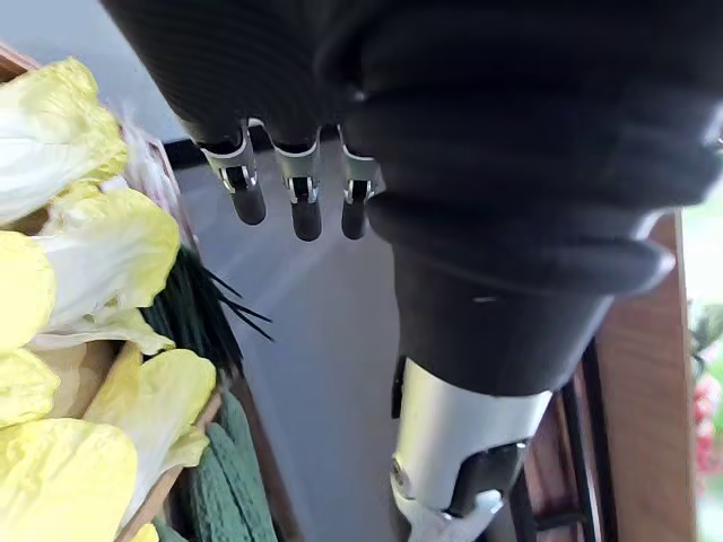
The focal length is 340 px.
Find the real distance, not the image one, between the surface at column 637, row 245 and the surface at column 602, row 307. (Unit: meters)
roughly 0.014m
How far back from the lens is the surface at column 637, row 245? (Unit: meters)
0.060m or so.
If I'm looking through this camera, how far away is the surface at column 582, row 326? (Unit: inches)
Looks like 2.7in.
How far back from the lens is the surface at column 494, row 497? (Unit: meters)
Roughly 0.079m from the viewpoint.
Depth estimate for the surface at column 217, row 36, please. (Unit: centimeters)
Looks like 6.6cm.
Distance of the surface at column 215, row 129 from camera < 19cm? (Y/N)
Y
